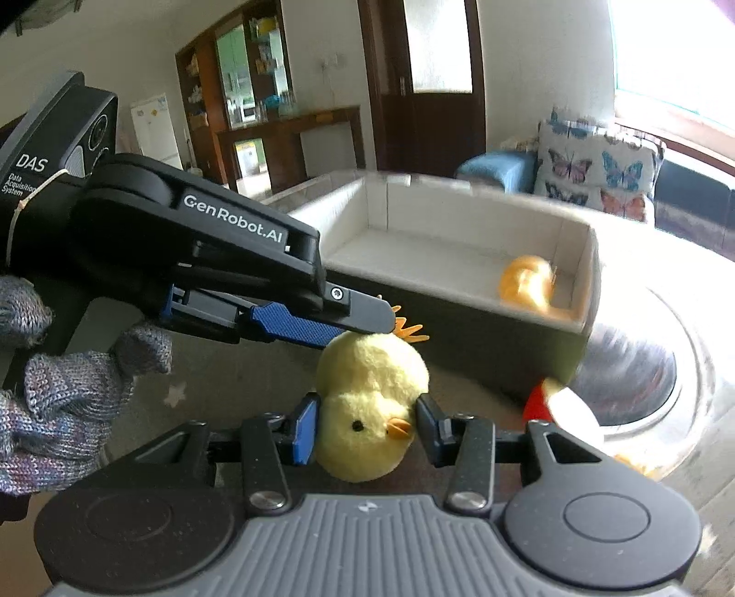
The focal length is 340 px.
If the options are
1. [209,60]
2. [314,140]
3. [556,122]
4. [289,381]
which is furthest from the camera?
[209,60]

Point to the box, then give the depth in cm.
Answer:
[460, 257], 34.7 cm

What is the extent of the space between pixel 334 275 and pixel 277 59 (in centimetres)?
341.3

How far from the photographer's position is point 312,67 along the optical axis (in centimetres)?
217.2

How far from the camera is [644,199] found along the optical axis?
1054mm

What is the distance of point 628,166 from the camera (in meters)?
1.065

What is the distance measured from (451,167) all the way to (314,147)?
47.28 inches

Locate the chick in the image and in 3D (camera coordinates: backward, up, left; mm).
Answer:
[368,404], at (-122, -32, 0)

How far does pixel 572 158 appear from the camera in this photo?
1.224 meters

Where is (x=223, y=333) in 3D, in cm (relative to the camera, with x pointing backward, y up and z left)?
(-16.2, -0.8, 7.3)

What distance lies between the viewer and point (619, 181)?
1.110 meters

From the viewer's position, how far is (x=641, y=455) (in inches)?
5.92

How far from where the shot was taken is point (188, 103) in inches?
134.14

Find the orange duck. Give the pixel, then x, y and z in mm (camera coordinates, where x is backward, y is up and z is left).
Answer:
(528, 280), at (-223, 26, -115)

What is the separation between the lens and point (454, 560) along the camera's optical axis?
3.9 centimetres

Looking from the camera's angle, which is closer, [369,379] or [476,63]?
[369,379]

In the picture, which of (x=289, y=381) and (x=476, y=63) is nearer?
(x=289, y=381)

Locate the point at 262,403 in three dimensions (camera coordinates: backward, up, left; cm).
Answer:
(-22.3, -5.9, 7.2)

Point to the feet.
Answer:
(407, 332)

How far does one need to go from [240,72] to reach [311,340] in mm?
4550

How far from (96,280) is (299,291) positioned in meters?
0.074
